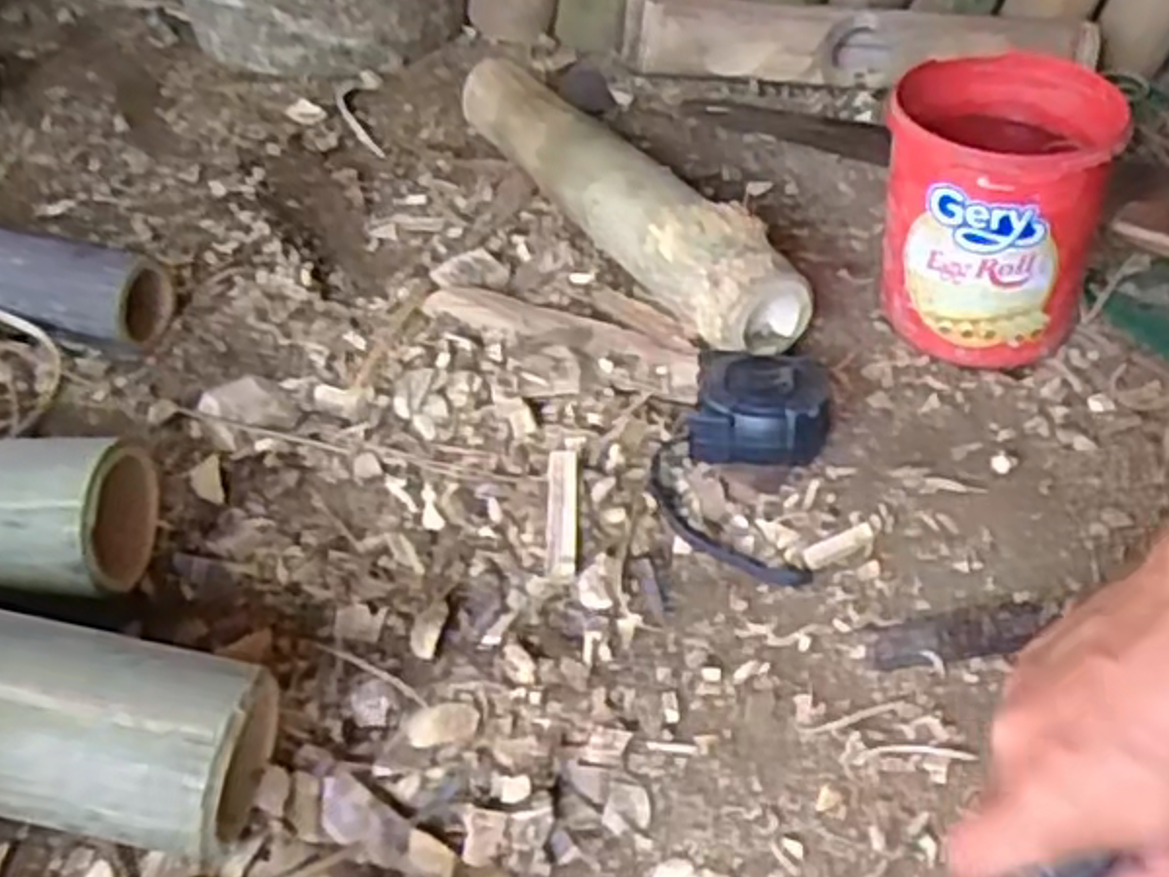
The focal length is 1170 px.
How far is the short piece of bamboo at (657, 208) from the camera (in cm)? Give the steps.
Edges: (476, 62), (800, 338)
True span ≈ 30.1 cm
Span in pixels = √((800 − 476)² + (338 − 62)²) = 426 px
Distance from the camera = focal length × true span / span in pixels = 1170 × 30.1 / 426 = 82.7 cm
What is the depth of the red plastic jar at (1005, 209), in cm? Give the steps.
Edges: (1005, 52), (1005, 369)
True span ≈ 20.7 cm
Span in pixels = 369 − 52 = 317 px
Distance from the camera = focal length × true span / span in pixels = 1170 × 20.7 / 317 = 76.4 cm
